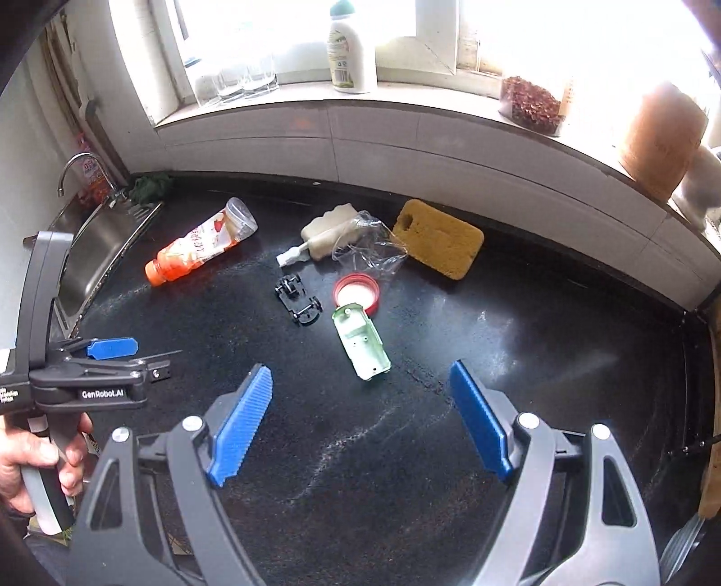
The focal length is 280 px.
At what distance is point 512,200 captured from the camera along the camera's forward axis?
0.287 meters

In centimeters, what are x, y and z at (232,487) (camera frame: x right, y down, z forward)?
(-13.7, 20.1, 21.5)

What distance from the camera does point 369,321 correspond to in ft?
0.918

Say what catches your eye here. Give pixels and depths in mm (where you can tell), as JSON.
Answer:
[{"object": "steel sink", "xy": [97, 252]}, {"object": "yellow sponge", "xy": [437, 238], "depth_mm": 310}, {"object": "detergent bottle", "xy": [352, 49]}]

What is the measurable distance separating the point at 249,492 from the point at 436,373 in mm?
234

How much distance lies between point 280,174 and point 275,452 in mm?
402

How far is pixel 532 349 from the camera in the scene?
271 mm

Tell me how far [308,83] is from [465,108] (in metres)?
0.251

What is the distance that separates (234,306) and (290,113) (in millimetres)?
269

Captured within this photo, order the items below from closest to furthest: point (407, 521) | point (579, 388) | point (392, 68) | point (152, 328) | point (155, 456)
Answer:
point (155, 456) < point (407, 521) < point (579, 388) < point (392, 68) < point (152, 328)

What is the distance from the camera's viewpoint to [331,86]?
0.301m

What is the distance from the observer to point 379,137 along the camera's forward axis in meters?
0.296

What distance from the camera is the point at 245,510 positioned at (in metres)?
0.201

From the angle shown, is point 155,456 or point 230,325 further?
point 230,325

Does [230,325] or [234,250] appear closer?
[230,325]

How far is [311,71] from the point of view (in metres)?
0.315

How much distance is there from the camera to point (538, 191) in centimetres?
25.9

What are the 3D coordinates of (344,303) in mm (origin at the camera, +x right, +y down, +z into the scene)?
(-20, 9, 314)
